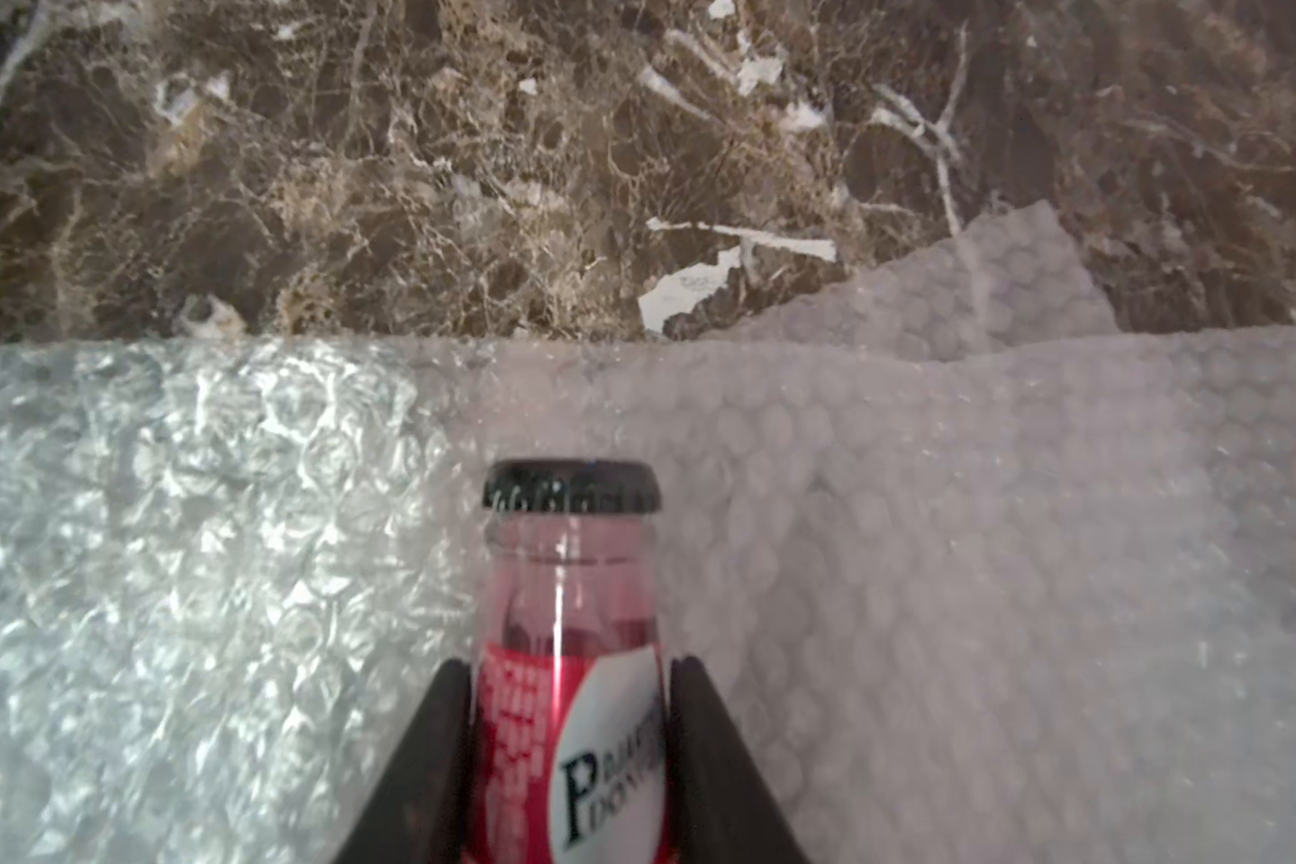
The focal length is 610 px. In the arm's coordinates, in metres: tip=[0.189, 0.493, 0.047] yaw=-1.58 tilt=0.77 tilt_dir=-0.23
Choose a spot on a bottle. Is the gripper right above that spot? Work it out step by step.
Bottle: pixel (565, 816)
Spot straight below the gripper: (566, 693)
Gap right in the image ≈ -0.004 m
Gap up in the image ≈ -0.009 m
Image right, in the arm's axes = (cos(yaw), sin(yaw)) = (cos(-1.58), sin(-1.58)) = (-0.009, -1.000)
Image up, in the arm's axes = (-sin(yaw), cos(yaw)) = (1.000, -0.009)
Move = gap right × image right + gap up × image up = -0.004 × (-0.009, -1.000) + (-0.009) × (1.000, -0.009) = (-0.009, 0.004) m
Target = tip + move = (0.189, 0.493) + (-0.009, 0.004) = (0.180, 0.497) m
Distance to move = √((-0.009)² + 0.004²) = 0.010 m
Lined up (within 0.02 m)? 0.010 < 0.02, so yes
